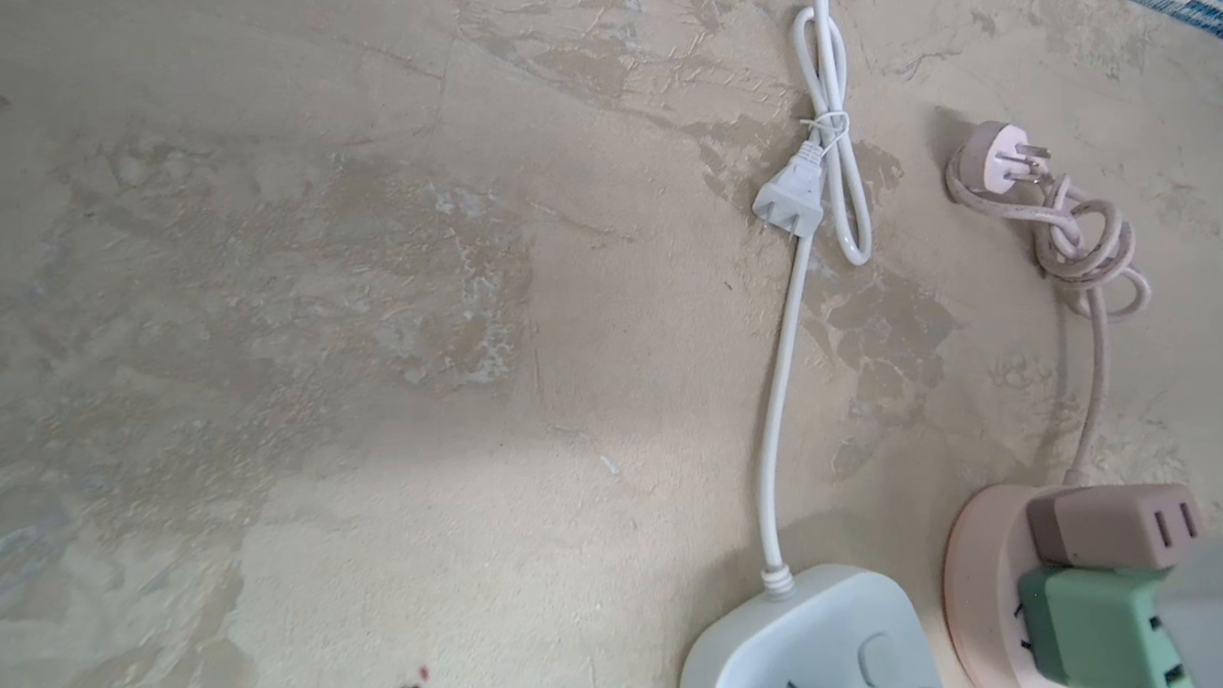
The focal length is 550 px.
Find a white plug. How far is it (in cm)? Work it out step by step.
Pixel: (787, 206)
Edge pixels: (779, 226), (819, 146)
Size in pixels = sqrt((819 - 779)^2 + (226 - 146)^2) = 89 px
Physical size ≈ 4.4 cm
Depth = focal length * physical size / size in pixels = 550 * 4.4 / 89 = 27.2 cm
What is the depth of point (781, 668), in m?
0.189
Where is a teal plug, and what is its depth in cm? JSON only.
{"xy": [1101, 642], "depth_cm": 20.9}
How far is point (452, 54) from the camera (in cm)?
22.4
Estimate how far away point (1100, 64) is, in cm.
41.7
